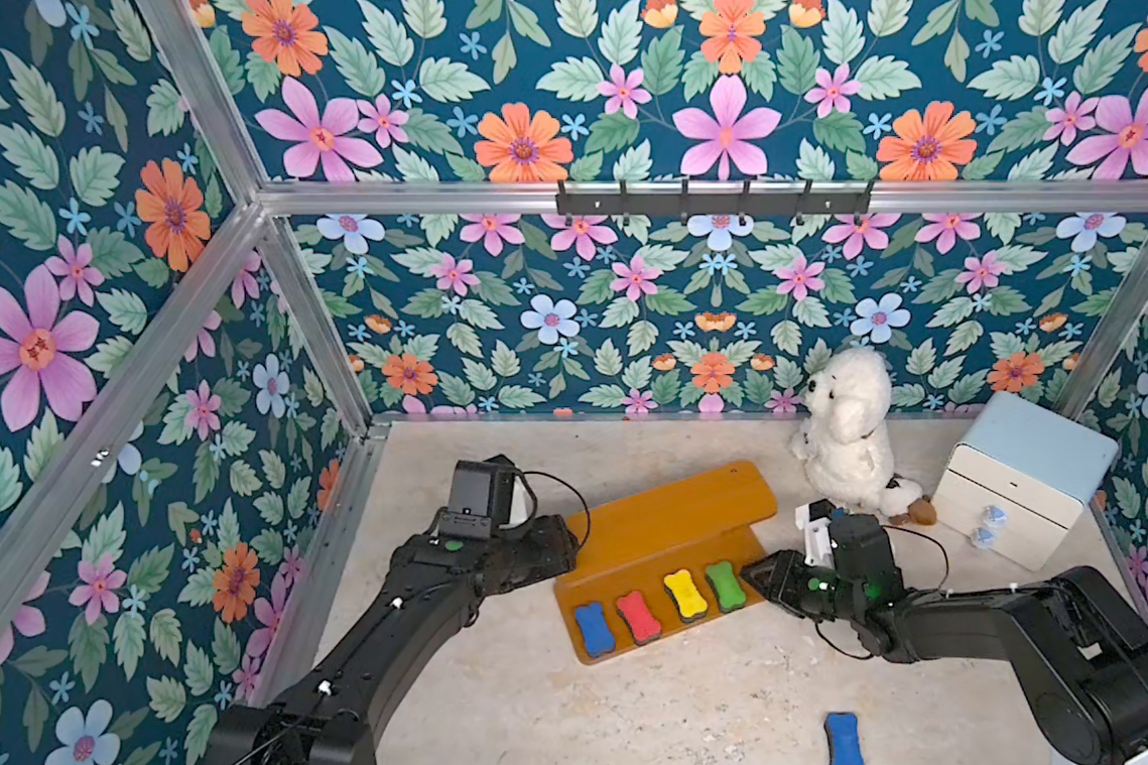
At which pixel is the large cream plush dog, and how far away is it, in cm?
(846, 436), 99.0 cm
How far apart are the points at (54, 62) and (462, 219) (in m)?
0.427
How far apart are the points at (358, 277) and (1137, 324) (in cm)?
113.6
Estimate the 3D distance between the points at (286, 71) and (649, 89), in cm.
41.8
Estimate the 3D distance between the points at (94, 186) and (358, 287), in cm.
36.8
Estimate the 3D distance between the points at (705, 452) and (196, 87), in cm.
79.6
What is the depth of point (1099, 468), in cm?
95.9
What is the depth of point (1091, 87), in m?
0.865
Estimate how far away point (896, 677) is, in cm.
94.4
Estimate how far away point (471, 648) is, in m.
0.963
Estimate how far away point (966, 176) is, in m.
0.953
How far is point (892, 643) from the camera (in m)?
0.762
